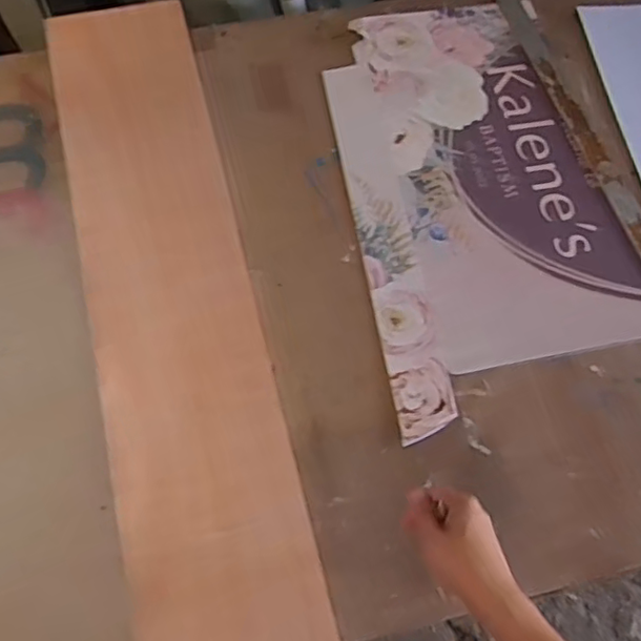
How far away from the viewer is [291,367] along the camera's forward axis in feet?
2.613

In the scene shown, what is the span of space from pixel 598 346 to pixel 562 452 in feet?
0.489

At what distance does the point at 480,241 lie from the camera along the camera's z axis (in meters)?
0.862

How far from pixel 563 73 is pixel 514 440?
59.5 centimetres

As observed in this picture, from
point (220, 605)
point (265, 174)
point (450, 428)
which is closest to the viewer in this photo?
point (220, 605)

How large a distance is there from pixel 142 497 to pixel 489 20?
0.868 metres

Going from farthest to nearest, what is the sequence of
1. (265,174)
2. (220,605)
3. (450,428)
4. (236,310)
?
1. (265,174)
2. (236,310)
3. (450,428)
4. (220,605)

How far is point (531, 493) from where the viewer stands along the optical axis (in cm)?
72.4

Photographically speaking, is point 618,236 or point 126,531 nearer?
point 126,531

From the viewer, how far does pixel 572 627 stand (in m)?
1.360

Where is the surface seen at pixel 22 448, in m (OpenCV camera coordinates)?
(-0.342, 0.149, 0.771)

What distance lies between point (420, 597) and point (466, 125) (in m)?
0.643

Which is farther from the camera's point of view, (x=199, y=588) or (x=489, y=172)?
(x=489, y=172)

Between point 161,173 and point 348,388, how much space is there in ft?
1.310

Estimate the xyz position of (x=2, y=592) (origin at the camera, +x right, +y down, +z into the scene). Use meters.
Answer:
(-0.333, 0.287, 0.698)

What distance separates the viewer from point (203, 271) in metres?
0.848

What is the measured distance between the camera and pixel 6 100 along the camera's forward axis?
3.273ft

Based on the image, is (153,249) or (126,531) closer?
(126,531)

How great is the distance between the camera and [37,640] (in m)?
0.676

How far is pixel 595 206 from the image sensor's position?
34.62 inches

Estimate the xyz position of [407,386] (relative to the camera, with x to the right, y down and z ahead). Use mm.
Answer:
(104, 79, 770)

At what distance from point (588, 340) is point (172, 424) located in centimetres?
51.5

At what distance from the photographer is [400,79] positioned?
0.985 m
